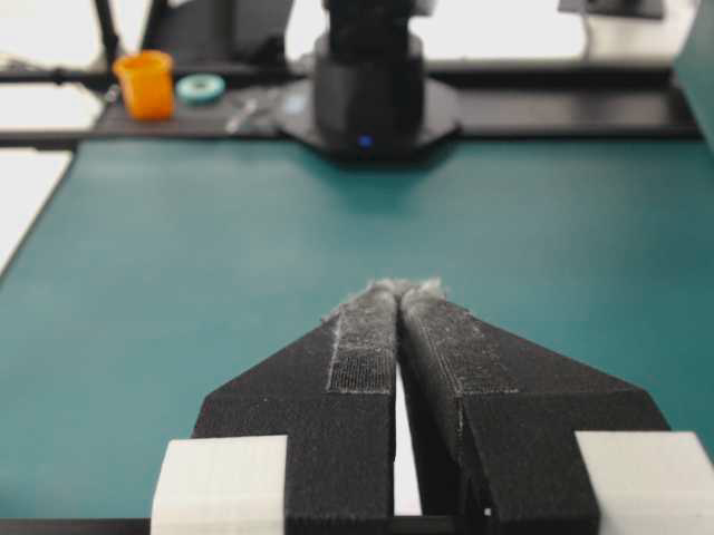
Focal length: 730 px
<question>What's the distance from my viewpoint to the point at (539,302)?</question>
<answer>About 58.0 cm</answer>
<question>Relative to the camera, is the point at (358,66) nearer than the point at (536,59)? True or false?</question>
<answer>True</answer>
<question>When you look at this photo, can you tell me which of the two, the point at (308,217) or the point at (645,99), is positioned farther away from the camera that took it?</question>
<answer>The point at (645,99)</answer>
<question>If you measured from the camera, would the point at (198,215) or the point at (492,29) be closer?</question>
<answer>The point at (198,215)</answer>
